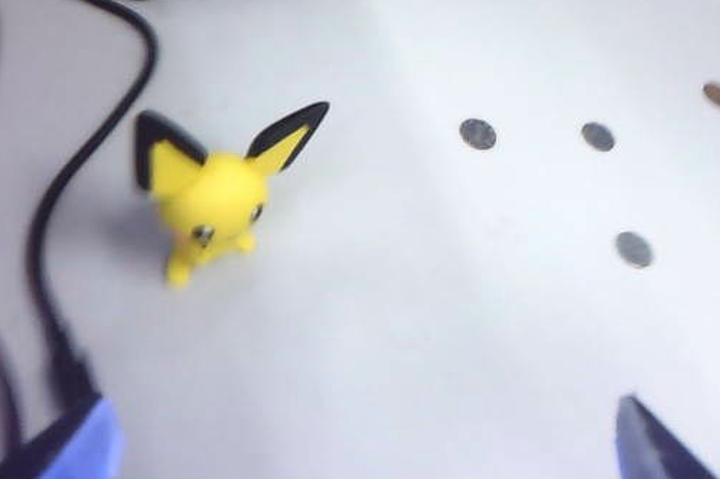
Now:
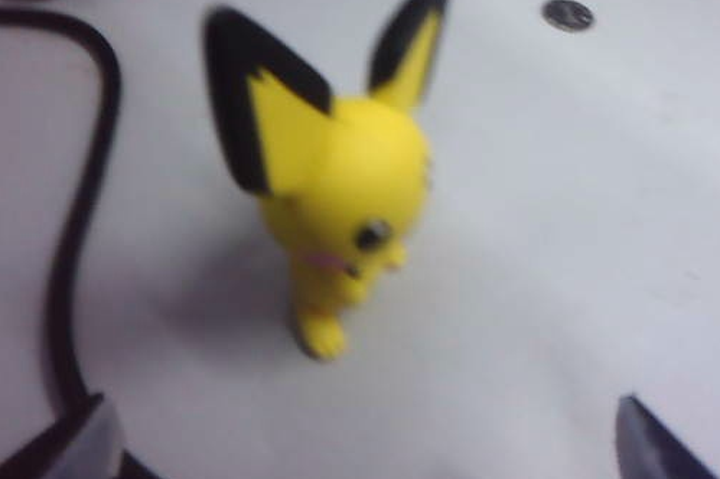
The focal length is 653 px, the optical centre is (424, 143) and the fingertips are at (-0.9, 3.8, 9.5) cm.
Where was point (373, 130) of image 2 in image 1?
[224, 181]
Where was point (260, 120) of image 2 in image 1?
[154, 163]
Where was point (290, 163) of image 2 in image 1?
[167, 186]
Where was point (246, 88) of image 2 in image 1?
[152, 147]
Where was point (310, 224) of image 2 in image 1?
[170, 218]
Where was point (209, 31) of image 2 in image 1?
[138, 118]
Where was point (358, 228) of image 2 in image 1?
[196, 228]
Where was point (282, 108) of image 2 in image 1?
[171, 160]
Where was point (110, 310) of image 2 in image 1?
[75, 219]
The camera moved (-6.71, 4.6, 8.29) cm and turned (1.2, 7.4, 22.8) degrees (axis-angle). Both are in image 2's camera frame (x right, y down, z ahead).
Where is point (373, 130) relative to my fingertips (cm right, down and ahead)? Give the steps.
In image 1: (224, 181)
Lens distortion: small
With the camera's turn undone = (224, 181) rotated by (-1.2, -7.4, -22.8) degrees = (164, 292)
Shift in x = 164 - 373 = -209 px
Pixels from centre = 164 - 424 = -260 px
Depth = (focal length * move right - pixels from centre * move ahead) / shift = (653 * (-6.71) - (-260) * 8.29) / (-209) = (-4381.63 - (-2155.4)) / (-209) = -2226.23 / (-209) = 10.7 cm
Right of the camera = (x - centre x) * depth / focal length = (373 - 424) * 10.7 / 653 = -0.8 cm
Down from the camera = (y - centre y) * depth / focal length = (130 - 143) * 10.7 / 653 = -0.2 cm
From the fingertips = (right, down, depth) - fingertips = (-0.8, -0.2, 10.7) - (-0.9, 3.8, 9.5) = (0.1, -4.0, 1.2) cm
If I closed now, would that point be between the fingertips? no
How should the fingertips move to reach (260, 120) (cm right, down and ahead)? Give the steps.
In image 1: (154, 163)
Lens distortion: small
With the camera's turn undone = (154, 163) rotated by (-1.2, -7.4, -22.8) degrees = (85, 305)
Shift in y = 305 - 120 = 185 px
Pixels from centre = 305 - 143 = 162 px
Depth = (focal length * move down - pixels from centre * move ahead) / shift = (653 * 4.6 - 162 * 8.29) / 185 = (3003.8 - 1342.98) / 185 = 1660.82 / 185 = 9.0 cm
Right of the camera = (x - centre x) * depth / focal length = (260 - 424) * 9.0 / 653 = -2.3 cm
Down from the camera = (y - centre y) * depth / focal length = (120 - 143) * 9.0 / 653 = -0.3 cm
From the fingertips = (right, down, depth) - fingertips = (-2.3, -0.3, 9.0) - (-0.9, 3.8, 9.5) = (-1.4, -4.1, -0.5) cm
If I closed now, would that point be between the fingertips? no
